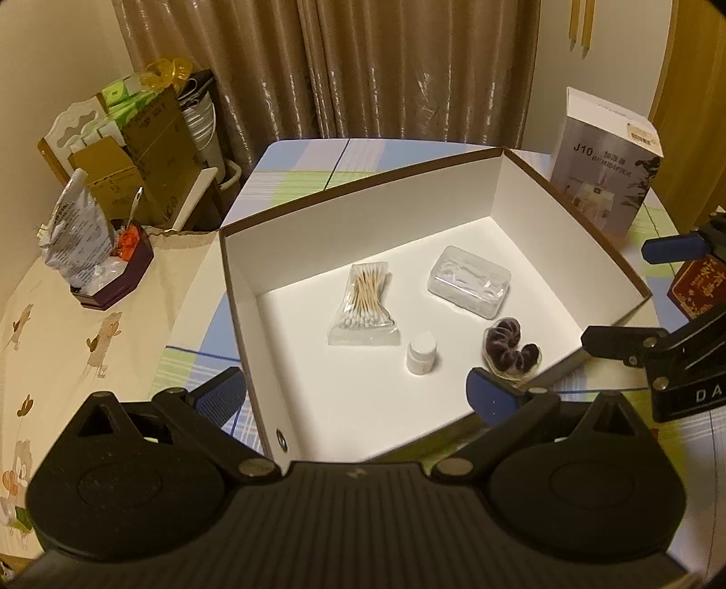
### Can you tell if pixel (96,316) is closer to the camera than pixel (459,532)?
Nope.

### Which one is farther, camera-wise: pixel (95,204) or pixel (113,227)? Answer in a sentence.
It would be pixel (113,227).

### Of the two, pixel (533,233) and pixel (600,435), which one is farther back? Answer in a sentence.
The farther one is pixel (533,233).

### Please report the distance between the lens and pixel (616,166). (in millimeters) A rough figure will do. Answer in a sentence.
That's 307 millimetres.

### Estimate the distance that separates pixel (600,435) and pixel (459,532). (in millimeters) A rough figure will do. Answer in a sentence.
It comes to 45 millimetres.

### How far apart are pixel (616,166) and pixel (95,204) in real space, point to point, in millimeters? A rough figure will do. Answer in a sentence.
My estimate is 1211 millimetres.

